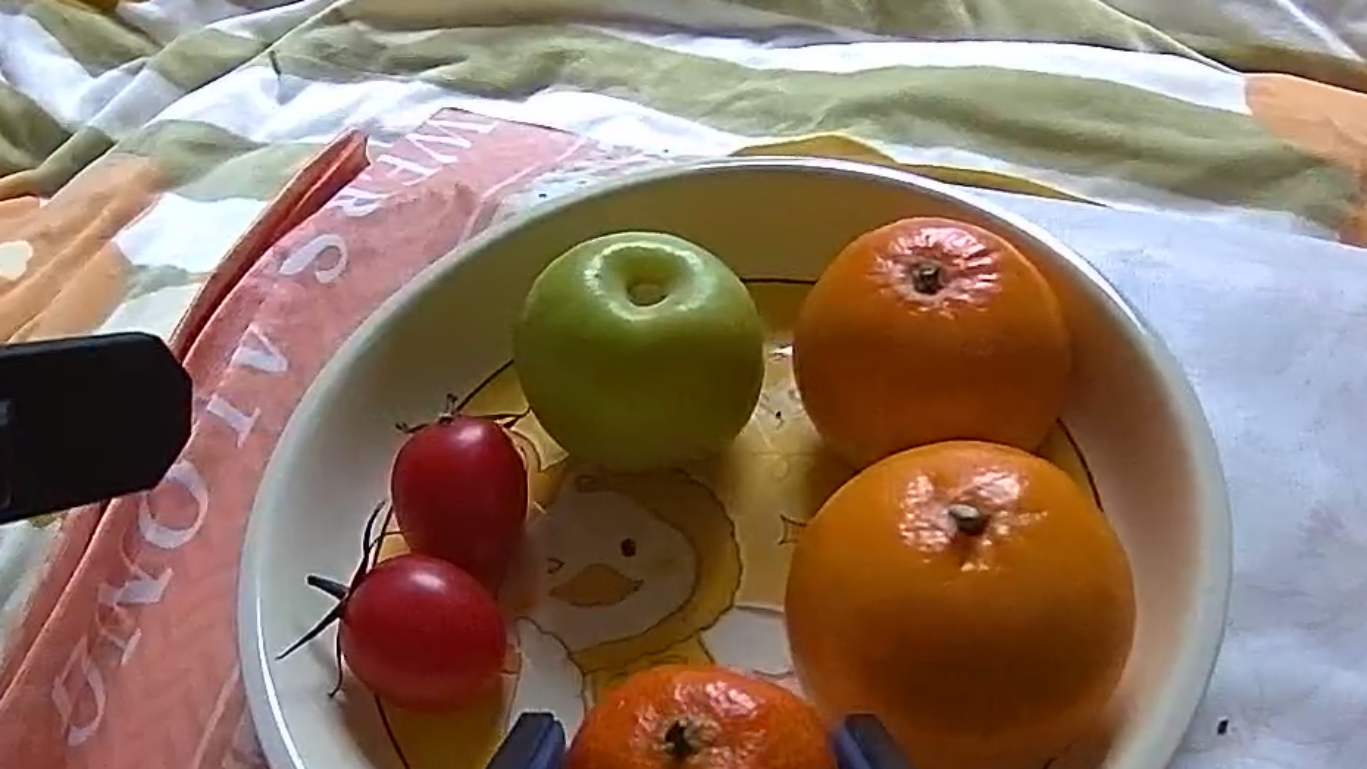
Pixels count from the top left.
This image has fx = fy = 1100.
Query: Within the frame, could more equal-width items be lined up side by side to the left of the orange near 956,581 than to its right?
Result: Yes
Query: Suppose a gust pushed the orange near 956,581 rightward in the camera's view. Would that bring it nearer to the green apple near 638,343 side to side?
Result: No
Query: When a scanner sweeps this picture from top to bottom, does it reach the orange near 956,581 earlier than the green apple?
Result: No
